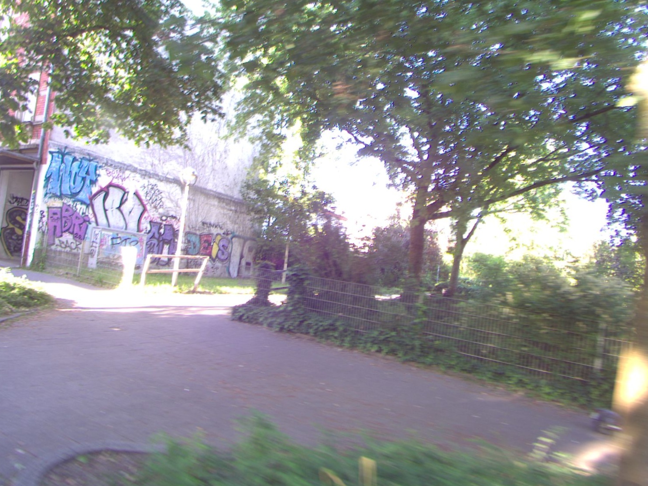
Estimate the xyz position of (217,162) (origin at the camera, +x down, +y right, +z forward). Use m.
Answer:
(-3.78, -5.17, 20.69)

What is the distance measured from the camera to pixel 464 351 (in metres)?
7.40

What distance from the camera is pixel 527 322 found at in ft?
21.7

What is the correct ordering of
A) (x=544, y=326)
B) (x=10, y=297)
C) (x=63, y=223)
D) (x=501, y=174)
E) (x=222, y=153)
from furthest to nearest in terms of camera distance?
(x=222, y=153) > (x=63, y=223) > (x=501, y=174) > (x=10, y=297) > (x=544, y=326)

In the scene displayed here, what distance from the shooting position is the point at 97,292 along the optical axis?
10.9 metres

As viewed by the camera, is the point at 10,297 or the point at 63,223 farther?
the point at 63,223

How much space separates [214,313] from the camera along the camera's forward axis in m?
9.85

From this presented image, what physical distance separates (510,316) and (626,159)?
465 centimetres

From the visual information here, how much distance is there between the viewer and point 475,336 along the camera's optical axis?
714 cm

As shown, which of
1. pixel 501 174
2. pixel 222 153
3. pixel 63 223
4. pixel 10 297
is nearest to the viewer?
pixel 10 297

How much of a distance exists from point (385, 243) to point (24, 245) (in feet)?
40.2

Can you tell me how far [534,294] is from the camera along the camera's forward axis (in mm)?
6710

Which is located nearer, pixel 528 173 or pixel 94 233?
pixel 528 173

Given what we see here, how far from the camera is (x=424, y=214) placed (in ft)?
39.0

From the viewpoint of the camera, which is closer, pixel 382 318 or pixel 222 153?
pixel 382 318

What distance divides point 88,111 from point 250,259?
1584 centimetres

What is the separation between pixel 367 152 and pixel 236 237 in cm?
1770

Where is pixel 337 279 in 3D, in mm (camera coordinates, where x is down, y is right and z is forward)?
(752, 285, 9194)

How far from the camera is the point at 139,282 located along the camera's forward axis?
1252 cm

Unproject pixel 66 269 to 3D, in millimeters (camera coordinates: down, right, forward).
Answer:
(830, -8423, 13573)

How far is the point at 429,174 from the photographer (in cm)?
1148

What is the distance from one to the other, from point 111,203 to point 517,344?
14639 millimetres

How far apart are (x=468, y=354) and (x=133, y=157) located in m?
14.5
